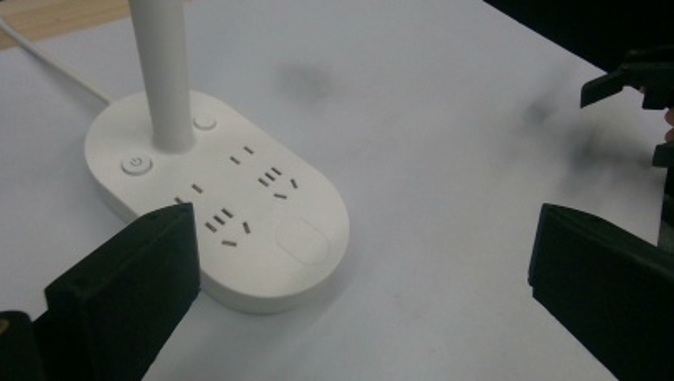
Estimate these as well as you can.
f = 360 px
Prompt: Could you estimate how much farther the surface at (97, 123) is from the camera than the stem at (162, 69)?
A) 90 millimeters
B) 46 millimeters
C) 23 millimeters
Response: B

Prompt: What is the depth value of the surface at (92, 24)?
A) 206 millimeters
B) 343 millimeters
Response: B

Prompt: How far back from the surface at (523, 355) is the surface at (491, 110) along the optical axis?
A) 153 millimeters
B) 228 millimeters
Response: A

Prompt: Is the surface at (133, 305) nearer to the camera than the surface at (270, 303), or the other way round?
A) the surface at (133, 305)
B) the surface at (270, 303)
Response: A

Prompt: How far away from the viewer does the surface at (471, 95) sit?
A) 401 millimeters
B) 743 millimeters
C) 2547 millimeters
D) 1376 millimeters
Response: A

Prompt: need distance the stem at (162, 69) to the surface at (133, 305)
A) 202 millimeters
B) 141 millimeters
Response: B

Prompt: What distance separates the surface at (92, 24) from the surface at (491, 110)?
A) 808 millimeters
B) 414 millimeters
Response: B

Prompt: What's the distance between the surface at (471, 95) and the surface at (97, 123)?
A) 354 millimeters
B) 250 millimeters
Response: A

